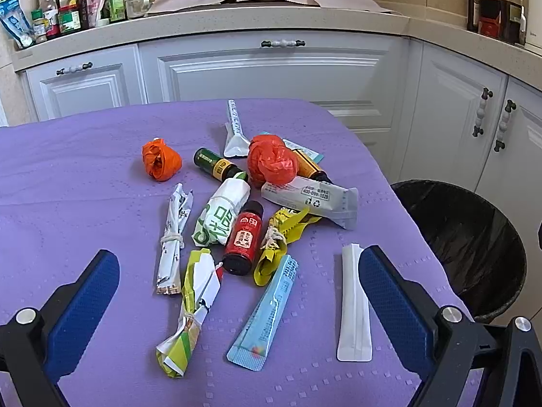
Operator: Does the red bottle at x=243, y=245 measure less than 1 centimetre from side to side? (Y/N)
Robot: N.
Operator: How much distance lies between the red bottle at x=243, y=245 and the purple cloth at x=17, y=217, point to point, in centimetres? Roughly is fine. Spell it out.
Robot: Twenty-seven centimetres.
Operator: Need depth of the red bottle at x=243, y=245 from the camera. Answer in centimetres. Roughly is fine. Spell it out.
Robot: Twenty-one centimetres.
